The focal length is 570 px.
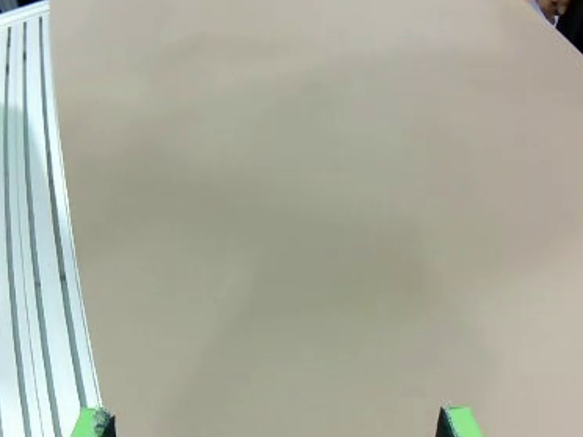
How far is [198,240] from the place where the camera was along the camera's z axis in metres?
0.433

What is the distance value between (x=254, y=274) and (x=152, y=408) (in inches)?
4.85

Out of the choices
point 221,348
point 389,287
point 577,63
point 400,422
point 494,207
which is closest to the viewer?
point 400,422

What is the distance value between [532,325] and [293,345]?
0.180 metres

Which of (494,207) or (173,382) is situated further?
(494,207)

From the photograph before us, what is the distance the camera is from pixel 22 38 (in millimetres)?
889

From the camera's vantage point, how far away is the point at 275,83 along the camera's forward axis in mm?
552

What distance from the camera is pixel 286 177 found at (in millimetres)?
474

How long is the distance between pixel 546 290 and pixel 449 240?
0.288ft

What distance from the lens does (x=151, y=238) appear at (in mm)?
434

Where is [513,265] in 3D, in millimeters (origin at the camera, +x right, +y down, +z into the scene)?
(176, 34, 425)

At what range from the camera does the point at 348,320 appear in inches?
15.49

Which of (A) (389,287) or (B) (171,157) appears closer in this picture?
(A) (389,287)

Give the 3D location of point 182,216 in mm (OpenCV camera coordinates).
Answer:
(-87, -2, 447)

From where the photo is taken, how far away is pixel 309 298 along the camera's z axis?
15.89 inches

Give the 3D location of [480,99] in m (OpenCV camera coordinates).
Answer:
(0.191, -0.123, 0.548)

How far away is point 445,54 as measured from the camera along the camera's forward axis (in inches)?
23.36

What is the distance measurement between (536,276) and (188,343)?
0.892 feet

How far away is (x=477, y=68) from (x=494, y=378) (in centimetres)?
35.3

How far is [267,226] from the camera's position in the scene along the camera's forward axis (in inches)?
17.43

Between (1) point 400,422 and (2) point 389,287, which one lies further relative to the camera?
(2) point 389,287

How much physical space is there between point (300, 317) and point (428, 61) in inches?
13.23

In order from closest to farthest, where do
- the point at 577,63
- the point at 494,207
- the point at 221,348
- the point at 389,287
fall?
the point at 221,348 → the point at 389,287 → the point at 494,207 → the point at 577,63
